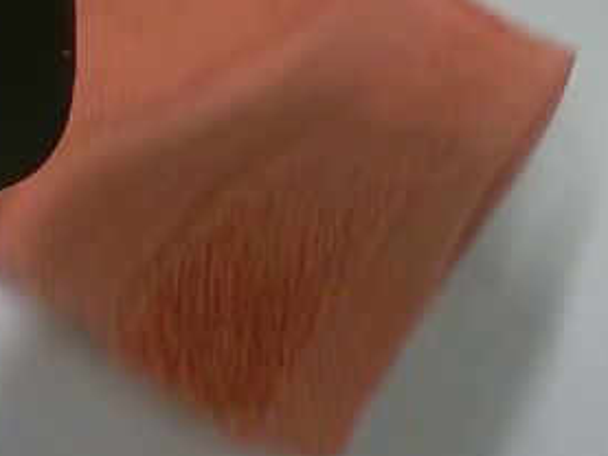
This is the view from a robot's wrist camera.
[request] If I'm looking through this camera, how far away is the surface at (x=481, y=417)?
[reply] 0.195 m
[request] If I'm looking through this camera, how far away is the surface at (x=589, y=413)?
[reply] 0.208 m
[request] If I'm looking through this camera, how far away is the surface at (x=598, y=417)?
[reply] 0.209 m
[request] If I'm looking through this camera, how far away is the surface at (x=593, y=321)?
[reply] 0.229 m
